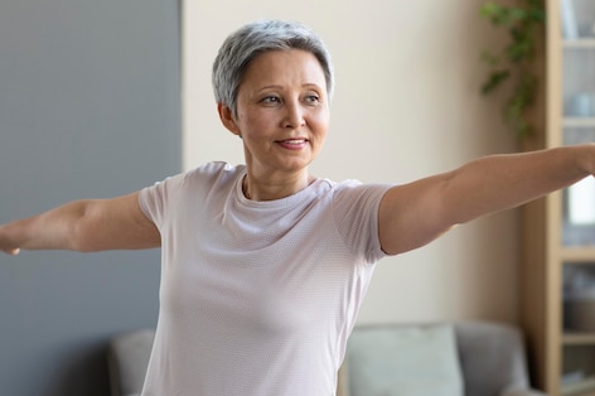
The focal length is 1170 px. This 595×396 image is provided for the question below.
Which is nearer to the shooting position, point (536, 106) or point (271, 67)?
point (271, 67)

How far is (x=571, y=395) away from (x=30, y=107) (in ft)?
7.35

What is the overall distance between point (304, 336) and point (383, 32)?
2.85m

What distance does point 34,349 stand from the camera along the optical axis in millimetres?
4245

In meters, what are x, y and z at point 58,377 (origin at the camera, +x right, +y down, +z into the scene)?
(-0.86, 0.65, 4.25)

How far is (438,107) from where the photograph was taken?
4.48 meters

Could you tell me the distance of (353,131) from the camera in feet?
14.5

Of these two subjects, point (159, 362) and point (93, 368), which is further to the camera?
point (93, 368)

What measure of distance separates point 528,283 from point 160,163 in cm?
148

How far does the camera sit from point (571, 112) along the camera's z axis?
424cm

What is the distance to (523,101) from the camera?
14.3ft

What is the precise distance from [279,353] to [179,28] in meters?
2.76

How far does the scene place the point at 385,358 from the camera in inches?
165

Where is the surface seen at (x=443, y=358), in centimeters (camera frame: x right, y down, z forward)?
(53, 58, 425)

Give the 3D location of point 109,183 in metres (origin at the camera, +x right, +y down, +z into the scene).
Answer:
(-0.68, -0.05, 4.26)

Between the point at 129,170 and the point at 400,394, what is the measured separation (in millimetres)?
1266

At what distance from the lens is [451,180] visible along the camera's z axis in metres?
1.59

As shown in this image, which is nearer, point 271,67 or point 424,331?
point 271,67

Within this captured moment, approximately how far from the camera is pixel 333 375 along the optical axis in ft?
5.88

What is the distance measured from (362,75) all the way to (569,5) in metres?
0.80

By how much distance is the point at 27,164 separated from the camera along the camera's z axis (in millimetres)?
4204
